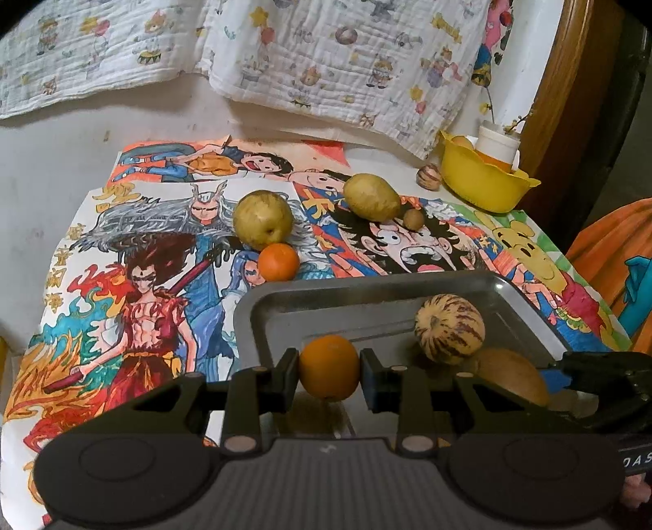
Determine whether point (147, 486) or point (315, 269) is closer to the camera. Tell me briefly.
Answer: point (147, 486)
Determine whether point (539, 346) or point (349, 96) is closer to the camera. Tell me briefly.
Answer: point (539, 346)
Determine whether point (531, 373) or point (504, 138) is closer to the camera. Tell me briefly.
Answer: point (531, 373)
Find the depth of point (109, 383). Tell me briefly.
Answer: About 14.0 centimeters from the camera.
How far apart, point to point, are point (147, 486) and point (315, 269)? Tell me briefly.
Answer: Around 23.5 centimeters, point to point.
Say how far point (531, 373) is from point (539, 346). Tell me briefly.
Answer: Estimated: 14.5 centimeters.
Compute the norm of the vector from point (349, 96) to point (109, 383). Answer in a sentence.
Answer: The distance is about 48.9 centimeters.
